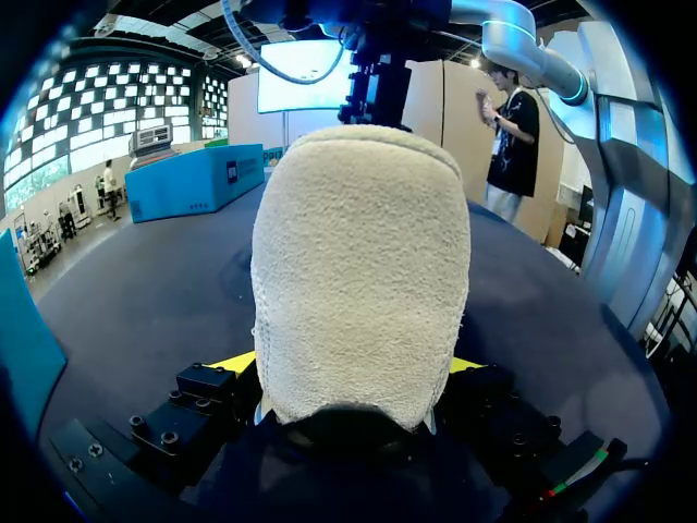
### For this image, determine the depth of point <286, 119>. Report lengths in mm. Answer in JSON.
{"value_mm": 1660}

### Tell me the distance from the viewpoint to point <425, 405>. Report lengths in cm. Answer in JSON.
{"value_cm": 6.4}

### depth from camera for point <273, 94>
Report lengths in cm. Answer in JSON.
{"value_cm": 134.6}

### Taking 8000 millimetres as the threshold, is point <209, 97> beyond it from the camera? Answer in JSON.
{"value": false}

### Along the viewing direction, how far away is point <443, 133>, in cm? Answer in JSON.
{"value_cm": 179.6}

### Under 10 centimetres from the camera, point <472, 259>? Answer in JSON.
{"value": false}

